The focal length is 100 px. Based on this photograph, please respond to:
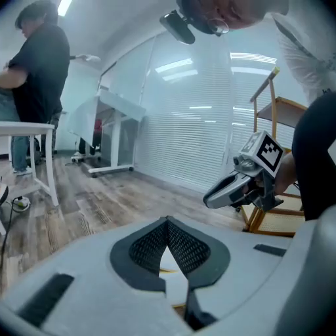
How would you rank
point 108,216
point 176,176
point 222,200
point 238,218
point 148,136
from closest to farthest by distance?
point 222,200 < point 108,216 < point 238,218 < point 176,176 < point 148,136

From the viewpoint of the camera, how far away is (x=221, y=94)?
2.314ft

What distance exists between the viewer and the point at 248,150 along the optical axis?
182 mm

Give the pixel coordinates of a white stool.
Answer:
(16, 131)

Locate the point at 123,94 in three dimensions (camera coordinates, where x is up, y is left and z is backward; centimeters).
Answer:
(120.7, 70.5, -130.5)

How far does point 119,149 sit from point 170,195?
113.6cm

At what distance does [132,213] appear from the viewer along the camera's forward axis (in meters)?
0.477

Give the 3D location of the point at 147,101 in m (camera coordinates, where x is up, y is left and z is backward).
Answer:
(0.838, 0.251, -1.091)

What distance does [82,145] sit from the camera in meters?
1.704

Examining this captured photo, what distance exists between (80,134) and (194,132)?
1191 millimetres

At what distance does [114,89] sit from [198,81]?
5.167 feet

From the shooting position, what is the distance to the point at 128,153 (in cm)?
131.4

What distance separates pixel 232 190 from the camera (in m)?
0.178

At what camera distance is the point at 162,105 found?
3.278ft

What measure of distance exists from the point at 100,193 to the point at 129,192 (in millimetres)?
205

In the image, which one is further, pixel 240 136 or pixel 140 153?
pixel 140 153

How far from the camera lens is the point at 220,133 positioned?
0.776 meters

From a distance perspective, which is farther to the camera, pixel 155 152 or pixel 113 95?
pixel 155 152
